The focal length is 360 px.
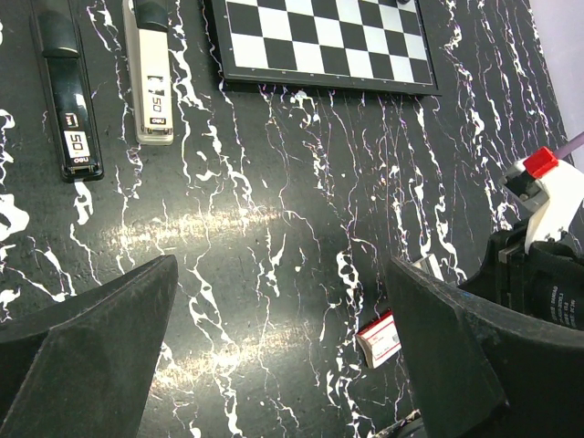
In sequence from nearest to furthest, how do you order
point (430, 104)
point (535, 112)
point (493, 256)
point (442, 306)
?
point (442, 306), point (493, 256), point (430, 104), point (535, 112)

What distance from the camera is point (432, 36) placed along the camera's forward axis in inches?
21.23

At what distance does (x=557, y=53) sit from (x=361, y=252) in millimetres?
639

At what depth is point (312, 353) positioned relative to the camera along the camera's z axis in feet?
1.206

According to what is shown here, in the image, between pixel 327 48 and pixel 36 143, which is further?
pixel 327 48

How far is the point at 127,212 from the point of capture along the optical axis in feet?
1.018

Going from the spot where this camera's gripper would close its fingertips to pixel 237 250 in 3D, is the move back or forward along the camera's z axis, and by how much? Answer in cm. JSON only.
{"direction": "forward", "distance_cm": 20.0}

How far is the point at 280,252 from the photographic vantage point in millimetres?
370

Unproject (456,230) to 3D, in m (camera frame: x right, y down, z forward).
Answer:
(0.238, 0.012, 0.494)

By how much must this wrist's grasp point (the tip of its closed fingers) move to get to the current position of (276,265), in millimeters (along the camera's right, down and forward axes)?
(-8, 27, 216)

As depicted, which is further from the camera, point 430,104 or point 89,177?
point 430,104

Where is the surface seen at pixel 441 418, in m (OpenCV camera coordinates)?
(0.043, 0.055, 0.098)

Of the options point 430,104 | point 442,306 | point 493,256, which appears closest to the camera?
point 442,306

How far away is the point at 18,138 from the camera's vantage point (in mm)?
282

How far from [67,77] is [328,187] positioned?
26.6cm

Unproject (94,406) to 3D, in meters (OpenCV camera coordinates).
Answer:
(-0.046, 0.045, 0.086)

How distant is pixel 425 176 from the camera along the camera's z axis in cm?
48.3

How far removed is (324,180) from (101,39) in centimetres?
25.8

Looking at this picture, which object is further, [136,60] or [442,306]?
[136,60]

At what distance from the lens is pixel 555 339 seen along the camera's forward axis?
65mm

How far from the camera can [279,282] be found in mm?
364

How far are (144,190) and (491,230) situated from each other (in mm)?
483

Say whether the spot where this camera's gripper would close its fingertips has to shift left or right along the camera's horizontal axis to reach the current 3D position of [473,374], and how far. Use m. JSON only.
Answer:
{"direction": "right", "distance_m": 0.046}

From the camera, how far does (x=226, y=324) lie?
333mm

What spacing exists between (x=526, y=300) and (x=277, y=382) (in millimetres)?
231

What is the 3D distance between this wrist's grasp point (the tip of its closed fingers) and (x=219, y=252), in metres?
0.202
